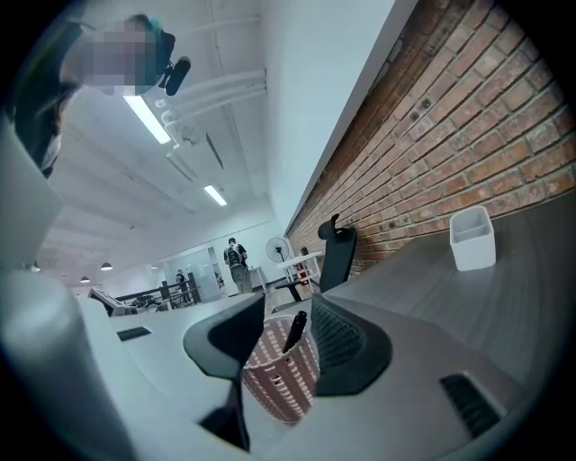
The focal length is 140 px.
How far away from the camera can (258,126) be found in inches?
83.70

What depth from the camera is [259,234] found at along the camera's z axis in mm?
4837

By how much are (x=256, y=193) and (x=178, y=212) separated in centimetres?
321.6

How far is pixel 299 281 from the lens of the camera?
1236 mm

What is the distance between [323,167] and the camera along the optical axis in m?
1.023

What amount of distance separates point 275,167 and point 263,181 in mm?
1923

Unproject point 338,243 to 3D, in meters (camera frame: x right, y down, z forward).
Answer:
(0.402, 0.122, 1.029)

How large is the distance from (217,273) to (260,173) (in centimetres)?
430.0

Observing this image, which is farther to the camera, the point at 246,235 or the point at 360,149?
the point at 246,235

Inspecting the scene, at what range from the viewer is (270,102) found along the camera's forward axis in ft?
4.274

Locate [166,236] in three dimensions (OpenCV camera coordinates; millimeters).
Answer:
(-5025, 344, 4542)

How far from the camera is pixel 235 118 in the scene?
1.800 meters

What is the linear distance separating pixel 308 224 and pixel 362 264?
3.798ft

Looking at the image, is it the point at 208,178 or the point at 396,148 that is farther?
the point at 208,178

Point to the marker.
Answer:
(294, 331)

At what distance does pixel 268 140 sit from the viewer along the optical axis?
6.837ft

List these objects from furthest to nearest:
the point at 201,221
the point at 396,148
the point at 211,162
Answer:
the point at 201,221 > the point at 211,162 > the point at 396,148

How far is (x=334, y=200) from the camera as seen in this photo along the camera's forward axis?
1160 millimetres
